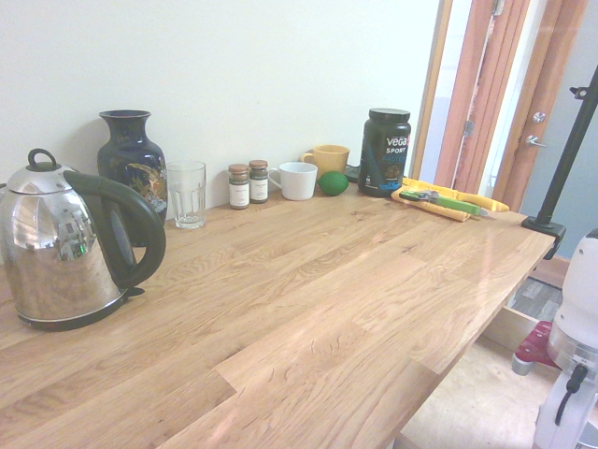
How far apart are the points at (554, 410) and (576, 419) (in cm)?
2.0
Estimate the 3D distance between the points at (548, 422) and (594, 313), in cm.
13.2
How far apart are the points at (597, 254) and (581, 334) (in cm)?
9.6
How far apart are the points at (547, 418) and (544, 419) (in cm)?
0.4
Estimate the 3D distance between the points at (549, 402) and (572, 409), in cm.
2.0
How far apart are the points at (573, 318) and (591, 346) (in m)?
0.032
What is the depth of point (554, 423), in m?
0.402
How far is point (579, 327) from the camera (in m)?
0.411
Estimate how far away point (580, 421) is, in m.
0.389
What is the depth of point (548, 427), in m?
0.408
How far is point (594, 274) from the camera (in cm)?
38.6
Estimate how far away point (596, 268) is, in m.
0.384
